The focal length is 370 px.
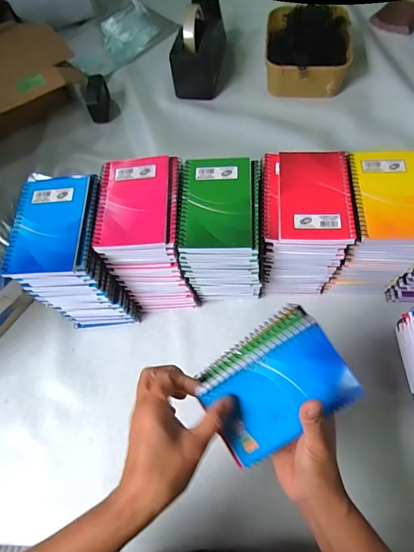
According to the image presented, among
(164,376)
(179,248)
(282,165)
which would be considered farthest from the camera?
(282,165)

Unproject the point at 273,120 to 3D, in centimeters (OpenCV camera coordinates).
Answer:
(13.0, -30.2, 72.2)

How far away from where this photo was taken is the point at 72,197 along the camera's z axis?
452 millimetres

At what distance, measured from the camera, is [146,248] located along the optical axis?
415mm

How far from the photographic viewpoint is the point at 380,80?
2.432 ft

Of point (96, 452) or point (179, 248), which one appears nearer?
point (179, 248)

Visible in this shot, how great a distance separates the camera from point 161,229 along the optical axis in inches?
16.54

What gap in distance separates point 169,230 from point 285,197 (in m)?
0.139

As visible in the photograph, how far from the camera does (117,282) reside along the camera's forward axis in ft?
1.602

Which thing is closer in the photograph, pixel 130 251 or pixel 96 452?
pixel 130 251

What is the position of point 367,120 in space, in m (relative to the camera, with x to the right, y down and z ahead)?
(0.309, -0.300, 0.712)

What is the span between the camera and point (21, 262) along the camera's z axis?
0.414 metres

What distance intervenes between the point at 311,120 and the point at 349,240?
41.6 cm

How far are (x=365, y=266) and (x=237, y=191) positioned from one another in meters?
0.188

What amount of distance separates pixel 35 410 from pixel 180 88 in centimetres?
63.5

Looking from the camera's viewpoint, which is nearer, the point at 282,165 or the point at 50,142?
the point at 282,165

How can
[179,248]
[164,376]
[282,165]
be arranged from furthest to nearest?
[282,165] > [179,248] > [164,376]

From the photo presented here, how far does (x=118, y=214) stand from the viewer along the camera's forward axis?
1.426ft

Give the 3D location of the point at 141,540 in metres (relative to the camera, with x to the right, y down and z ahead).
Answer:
(-0.075, 0.302, 0.407)

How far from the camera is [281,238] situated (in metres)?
0.405

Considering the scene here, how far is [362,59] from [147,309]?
673mm

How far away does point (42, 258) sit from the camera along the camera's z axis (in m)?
0.418

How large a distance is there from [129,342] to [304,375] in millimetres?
284
